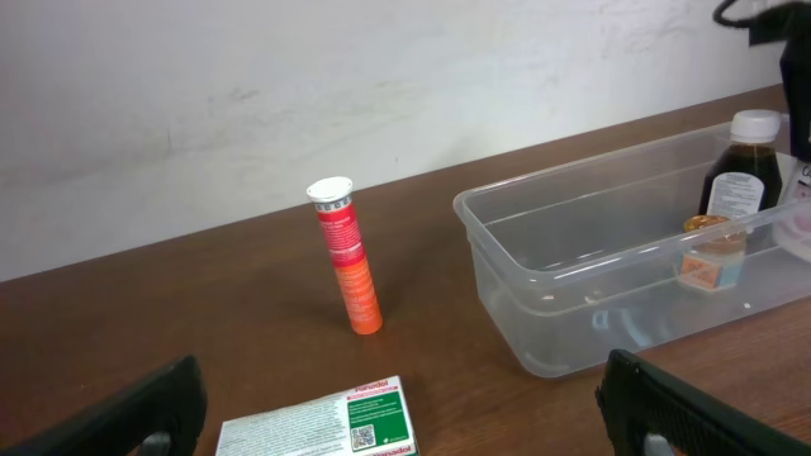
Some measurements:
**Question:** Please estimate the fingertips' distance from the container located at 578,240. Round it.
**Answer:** 0.33 m.

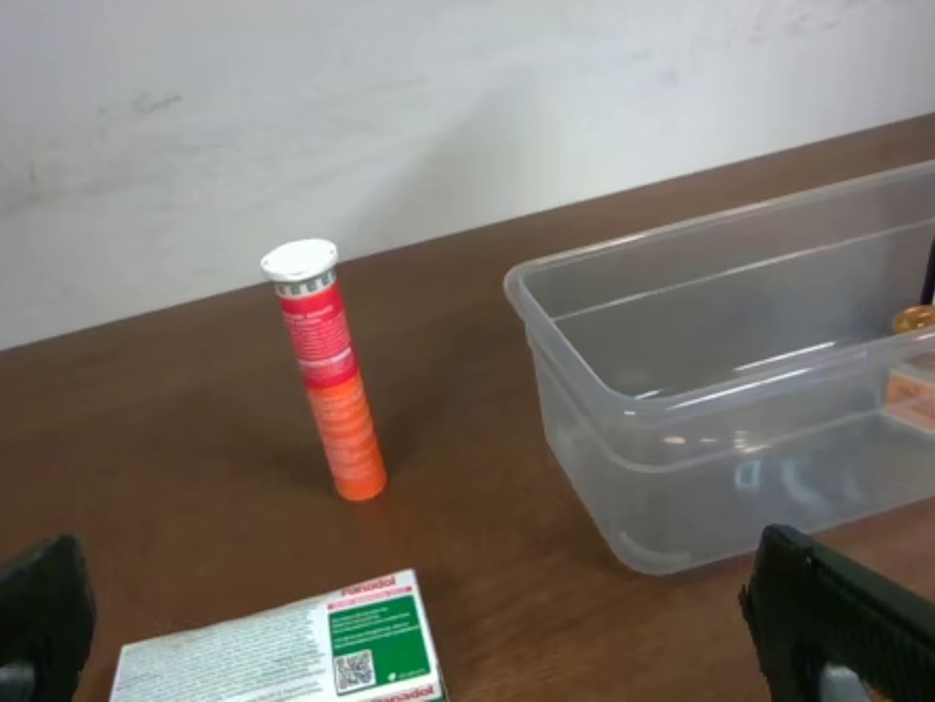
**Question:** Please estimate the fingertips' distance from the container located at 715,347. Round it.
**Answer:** 0.33 m.

